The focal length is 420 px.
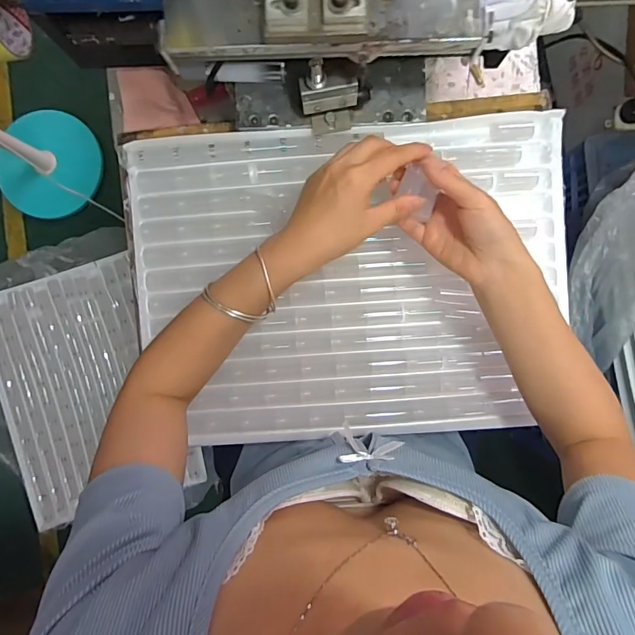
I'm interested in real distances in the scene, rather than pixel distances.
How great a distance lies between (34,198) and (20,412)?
1.880ft

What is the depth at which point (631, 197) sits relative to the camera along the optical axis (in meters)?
0.562

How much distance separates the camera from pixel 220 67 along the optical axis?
41.4cm

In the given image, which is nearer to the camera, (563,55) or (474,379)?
(474,379)

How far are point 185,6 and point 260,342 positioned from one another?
11.91 inches

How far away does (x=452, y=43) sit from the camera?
1.093 ft

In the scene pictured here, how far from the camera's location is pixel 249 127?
0.442 metres

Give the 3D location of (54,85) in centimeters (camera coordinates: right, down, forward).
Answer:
(-72.5, -63.8, 115.2)

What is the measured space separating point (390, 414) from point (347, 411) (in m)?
0.047

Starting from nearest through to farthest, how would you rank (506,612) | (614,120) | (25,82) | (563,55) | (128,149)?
(506,612) < (128,149) < (614,120) < (563,55) < (25,82)

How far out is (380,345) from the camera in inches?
17.79

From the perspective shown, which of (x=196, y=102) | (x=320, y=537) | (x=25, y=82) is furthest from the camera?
(x=25, y=82)

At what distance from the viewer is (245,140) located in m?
0.439

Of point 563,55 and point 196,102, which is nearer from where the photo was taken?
point 196,102

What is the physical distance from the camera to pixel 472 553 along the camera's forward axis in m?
0.229

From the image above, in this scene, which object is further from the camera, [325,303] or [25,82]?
[25,82]

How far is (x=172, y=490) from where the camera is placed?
29.2cm

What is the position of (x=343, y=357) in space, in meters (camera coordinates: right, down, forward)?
(0.028, 0.044, 0.453)

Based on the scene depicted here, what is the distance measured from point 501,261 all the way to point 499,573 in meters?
0.220

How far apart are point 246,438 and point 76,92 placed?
1.216 meters

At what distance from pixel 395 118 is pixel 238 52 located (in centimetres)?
17.7

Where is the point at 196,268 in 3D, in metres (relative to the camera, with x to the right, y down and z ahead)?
(-0.130, -0.053, 0.451)

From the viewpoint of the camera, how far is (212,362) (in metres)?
0.361
